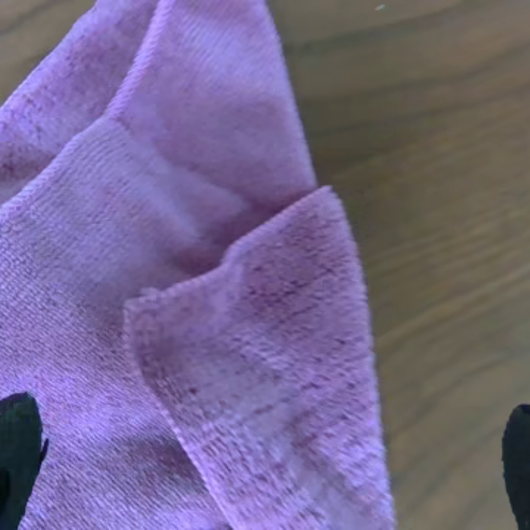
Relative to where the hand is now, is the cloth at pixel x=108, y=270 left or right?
left
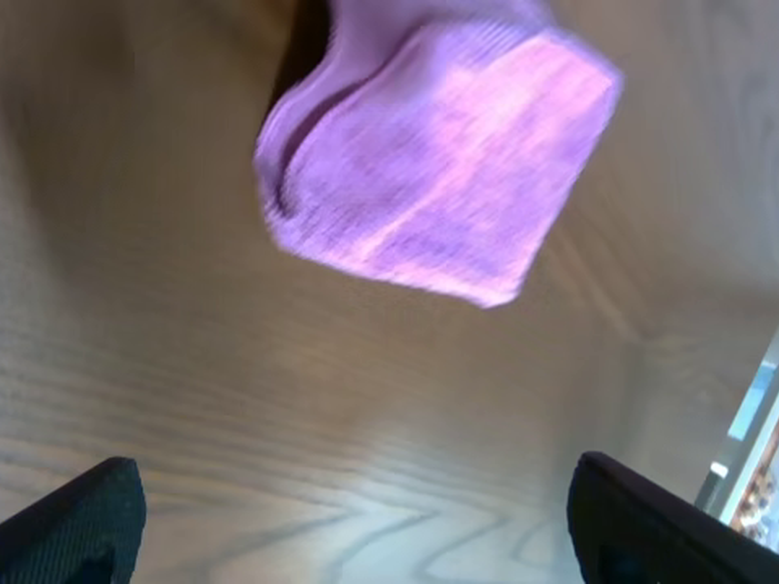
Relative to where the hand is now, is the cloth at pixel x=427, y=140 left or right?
right
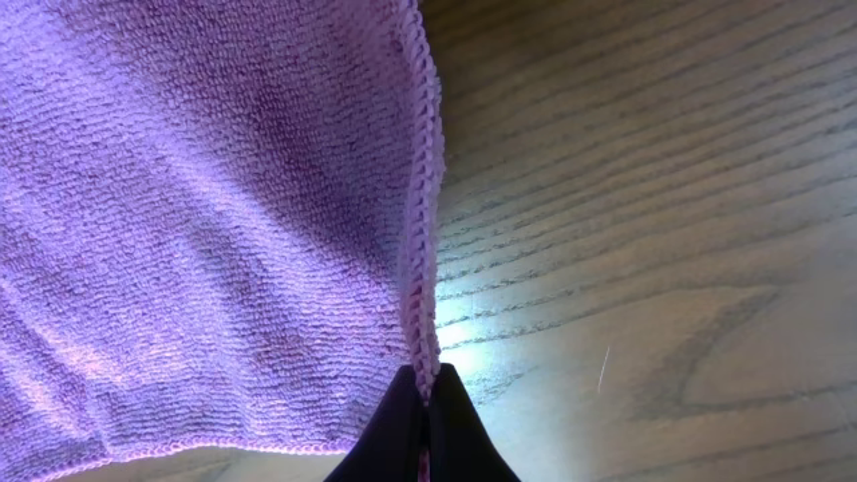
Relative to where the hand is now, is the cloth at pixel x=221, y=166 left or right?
left
